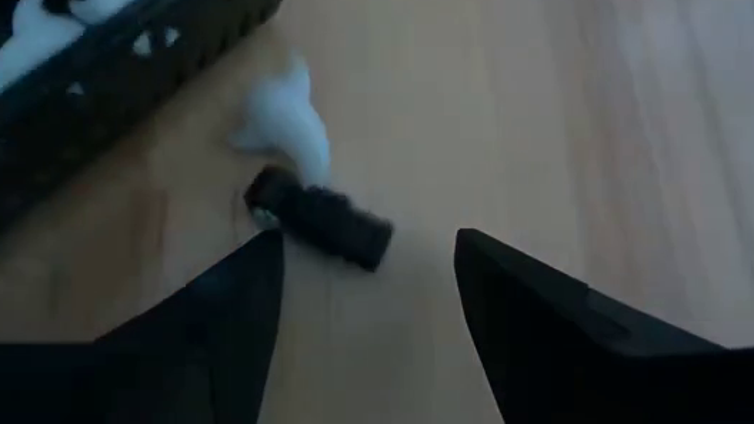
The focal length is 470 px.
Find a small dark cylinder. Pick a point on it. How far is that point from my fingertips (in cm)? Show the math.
Where the fingertips would meet: pixel (371, 247), depth ≈ 10.9 cm
Small dark cylinder: pixel (320, 216), depth ≈ 11.5 cm
Forward = object depth − fingertip depth = 11.5 − 10.9 = 0.6 cm
Right of the fingertips ≈ -1.2 cm
Down from the fingertips ≈ -0.7 cm
Distance = √(forward² + right² + down²) = √(0.6² + (-1.2)² + (-0.7)²) = 1.5 cm
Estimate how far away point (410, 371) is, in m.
0.111
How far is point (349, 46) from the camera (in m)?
0.139
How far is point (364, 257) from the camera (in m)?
0.114
